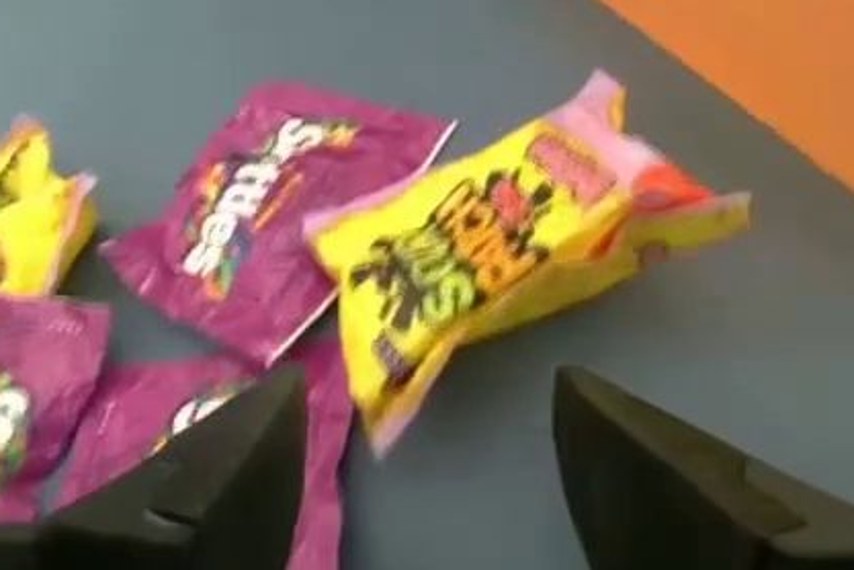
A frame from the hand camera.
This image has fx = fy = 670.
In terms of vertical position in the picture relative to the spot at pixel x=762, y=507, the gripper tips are further up.
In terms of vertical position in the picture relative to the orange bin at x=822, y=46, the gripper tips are further down.
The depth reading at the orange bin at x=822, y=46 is 11.3 cm.
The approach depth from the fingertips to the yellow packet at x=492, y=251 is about 1.8 cm.
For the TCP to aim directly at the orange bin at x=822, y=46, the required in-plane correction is 6.6 cm to the right and 5.2 cm up.
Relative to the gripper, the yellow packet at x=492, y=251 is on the right.
